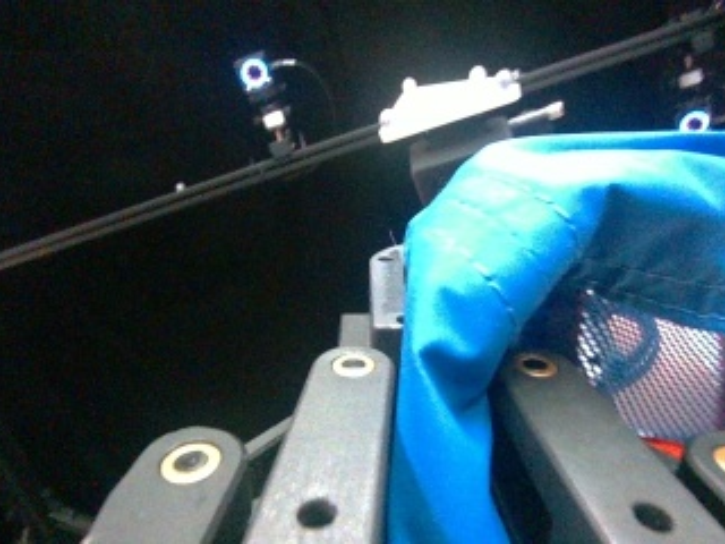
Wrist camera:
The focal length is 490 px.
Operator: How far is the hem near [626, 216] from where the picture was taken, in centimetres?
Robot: 8.0 centimetres.
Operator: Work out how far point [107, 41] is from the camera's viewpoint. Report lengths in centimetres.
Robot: 113.7 centimetres.
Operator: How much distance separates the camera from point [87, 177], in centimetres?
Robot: 122.4 centimetres.
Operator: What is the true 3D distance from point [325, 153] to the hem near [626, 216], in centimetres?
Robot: 104.8 centimetres.
